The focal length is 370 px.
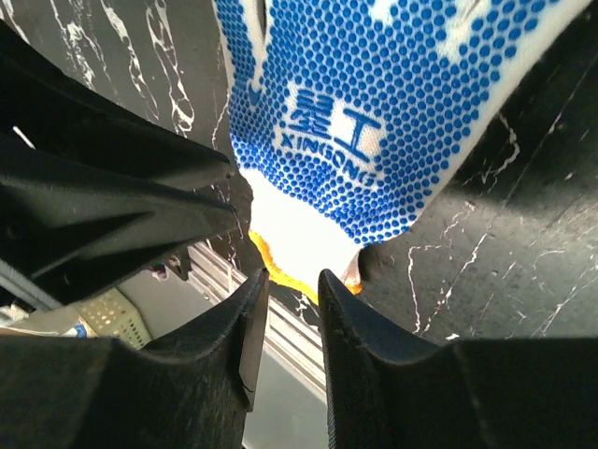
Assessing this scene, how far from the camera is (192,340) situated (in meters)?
0.075

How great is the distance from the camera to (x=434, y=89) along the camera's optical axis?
0.120 m

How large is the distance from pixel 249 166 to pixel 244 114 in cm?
2.8

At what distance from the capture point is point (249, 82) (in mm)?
173

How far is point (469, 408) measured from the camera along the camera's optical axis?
0.033 m

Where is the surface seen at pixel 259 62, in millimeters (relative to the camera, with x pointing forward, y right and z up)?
(163, -18, 74)

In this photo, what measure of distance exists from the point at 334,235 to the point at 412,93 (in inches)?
3.07

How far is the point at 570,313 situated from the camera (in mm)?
142

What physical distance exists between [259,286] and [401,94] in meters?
0.083

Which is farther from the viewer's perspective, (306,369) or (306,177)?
(306,369)

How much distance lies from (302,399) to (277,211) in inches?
10.42

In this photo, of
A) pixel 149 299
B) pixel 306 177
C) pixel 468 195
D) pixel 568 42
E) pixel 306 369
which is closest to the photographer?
pixel 568 42

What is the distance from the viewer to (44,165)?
120mm

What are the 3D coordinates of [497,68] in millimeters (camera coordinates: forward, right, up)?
(102, 56, 45)

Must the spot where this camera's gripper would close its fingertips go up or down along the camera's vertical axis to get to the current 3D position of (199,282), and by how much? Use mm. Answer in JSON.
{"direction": "down", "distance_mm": 40}

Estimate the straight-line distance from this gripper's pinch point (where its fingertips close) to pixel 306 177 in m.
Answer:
0.052

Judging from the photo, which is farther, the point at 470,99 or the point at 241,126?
the point at 241,126

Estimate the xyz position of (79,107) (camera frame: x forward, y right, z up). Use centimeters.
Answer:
(14.4, -8.7, 4.8)

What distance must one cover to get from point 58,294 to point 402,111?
0.499 feet

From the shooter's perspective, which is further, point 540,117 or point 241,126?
point 241,126

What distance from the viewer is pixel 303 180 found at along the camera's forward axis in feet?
0.582

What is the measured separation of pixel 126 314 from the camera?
2.331ft

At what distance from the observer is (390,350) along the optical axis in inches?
2.70

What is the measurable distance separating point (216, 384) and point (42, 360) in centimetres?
3.7

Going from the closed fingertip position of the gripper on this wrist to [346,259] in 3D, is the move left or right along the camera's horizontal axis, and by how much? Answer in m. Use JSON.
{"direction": "right", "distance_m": 0.026}

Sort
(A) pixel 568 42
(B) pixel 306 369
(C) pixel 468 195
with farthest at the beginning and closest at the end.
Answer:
(B) pixel 306 369 > (C) pixel 468 195 > (A) pixel 568 42

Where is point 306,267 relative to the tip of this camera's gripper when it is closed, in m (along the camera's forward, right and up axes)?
(0.056, 0.007, -0.002)
